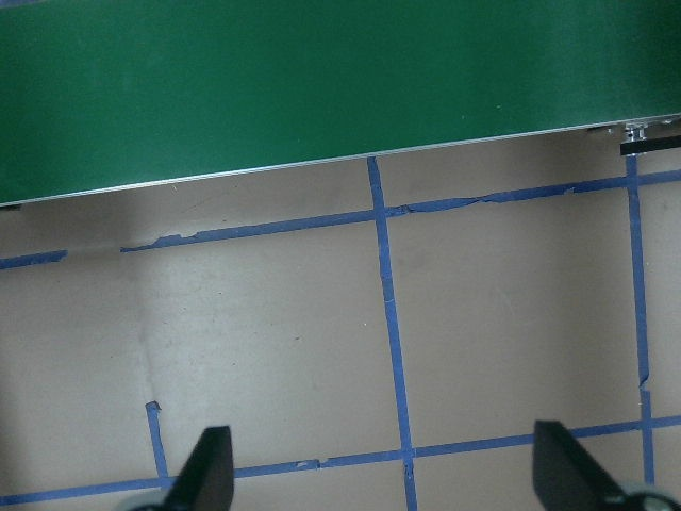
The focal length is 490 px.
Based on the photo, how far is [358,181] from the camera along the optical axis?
0.466m

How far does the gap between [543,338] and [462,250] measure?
118mm

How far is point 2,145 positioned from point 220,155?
0.177 m

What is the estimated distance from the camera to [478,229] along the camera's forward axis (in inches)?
18.51

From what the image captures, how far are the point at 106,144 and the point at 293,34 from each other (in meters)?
0.171

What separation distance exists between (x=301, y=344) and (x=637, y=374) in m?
0.333

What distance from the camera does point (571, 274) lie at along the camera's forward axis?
474 millimetres

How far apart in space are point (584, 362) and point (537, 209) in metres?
0.159

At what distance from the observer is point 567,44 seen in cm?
38.3

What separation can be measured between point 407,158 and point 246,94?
0.160 metres

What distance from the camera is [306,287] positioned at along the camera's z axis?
1.565 ft

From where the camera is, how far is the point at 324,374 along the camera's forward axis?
1.596ft

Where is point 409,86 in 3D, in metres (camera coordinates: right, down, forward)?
(0.050, -0.132, 0.386)

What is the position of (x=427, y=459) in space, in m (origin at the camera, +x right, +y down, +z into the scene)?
(0.083, 0.206, 0.495)

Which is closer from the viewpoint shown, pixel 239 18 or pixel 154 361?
pixel 239 18

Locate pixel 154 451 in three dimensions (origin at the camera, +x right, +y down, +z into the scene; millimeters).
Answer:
(-192, 199, 496)

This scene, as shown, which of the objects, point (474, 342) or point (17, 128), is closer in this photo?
point (17, 128)

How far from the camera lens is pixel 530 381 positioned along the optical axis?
0.486 meters

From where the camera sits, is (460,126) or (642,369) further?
(642,369)

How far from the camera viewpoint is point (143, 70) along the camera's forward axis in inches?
15.26

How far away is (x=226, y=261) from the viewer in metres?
0.475
